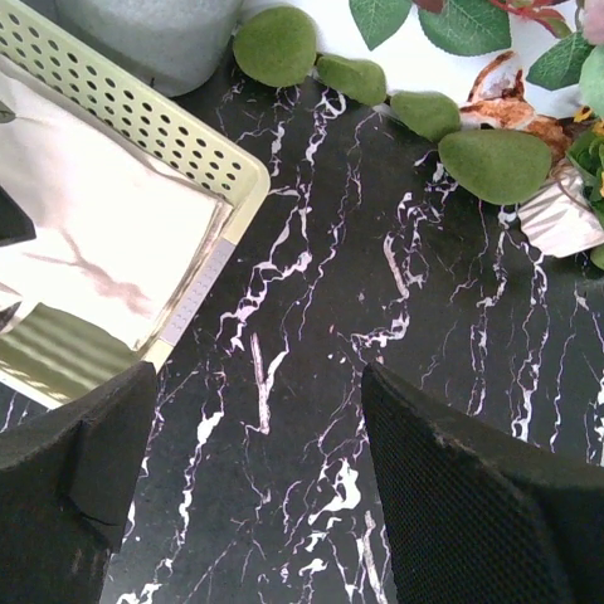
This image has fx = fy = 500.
### The basket at 55,357 won't move. To reach it, does the fabric at 122,225 go up or down in the image?
A: down B: up
A

### Which lateral side of the fingertips, as seen in the photo, is the basket at 55,357 on?
A: left B: right
A

### If the goal is clearance from the fabric at 122,225, is the correct sideways move for the gripper right or left?
A: left B: right
B

